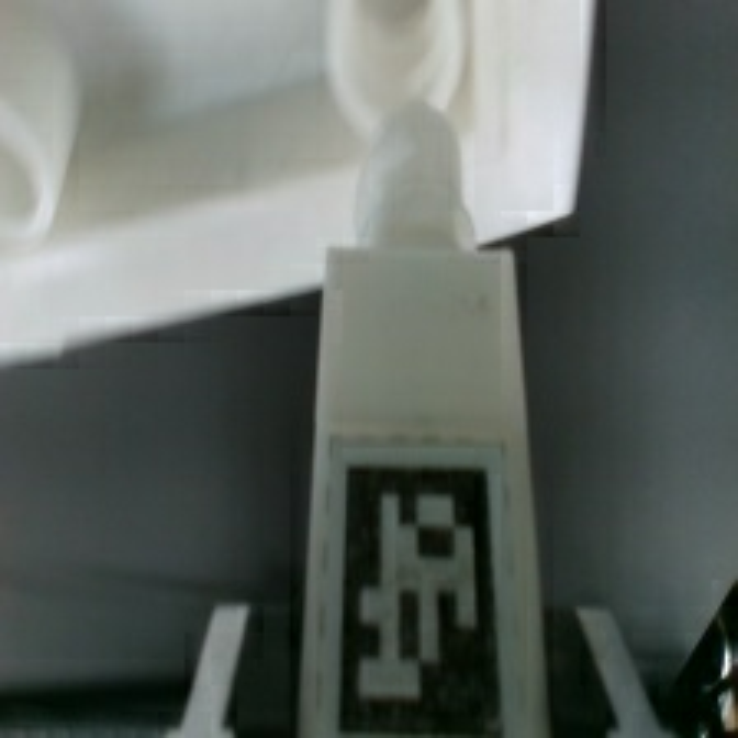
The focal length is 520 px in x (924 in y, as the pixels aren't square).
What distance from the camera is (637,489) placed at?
0.991ft

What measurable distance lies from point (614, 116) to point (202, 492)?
23.2 centimetres

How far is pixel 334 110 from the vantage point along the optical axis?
16.1 cm

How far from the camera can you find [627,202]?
0.196 m

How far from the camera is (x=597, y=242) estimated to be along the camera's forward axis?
0.205 metres

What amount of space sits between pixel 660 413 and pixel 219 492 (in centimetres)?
23.7

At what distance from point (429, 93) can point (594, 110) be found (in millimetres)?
69

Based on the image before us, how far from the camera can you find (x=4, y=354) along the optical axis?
0.188 meters

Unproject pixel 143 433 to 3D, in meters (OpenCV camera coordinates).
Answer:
(-0.117, 0.020, 0.265)

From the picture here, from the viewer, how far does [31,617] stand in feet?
1.240

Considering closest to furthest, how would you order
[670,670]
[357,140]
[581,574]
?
1. [357,140]
2. [581,574]
3. [670,670]

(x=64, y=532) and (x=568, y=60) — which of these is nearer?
(x=568, y=60)

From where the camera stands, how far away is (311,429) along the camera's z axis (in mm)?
267

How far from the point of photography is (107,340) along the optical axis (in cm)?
22.9

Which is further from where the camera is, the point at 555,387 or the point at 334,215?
the point at 555,387

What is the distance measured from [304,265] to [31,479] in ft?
0.688

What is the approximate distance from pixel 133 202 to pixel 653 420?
24.5 cm

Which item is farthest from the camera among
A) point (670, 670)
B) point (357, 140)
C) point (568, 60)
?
point (670, 670)

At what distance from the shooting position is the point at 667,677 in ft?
1.511

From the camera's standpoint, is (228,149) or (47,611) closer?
(228,149)

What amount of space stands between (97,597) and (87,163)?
0.249 metres

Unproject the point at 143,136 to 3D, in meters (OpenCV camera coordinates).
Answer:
(-0.076, -0.042, 0.172)

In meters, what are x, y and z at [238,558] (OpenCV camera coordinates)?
(-0.088, 0.071, 0.337)
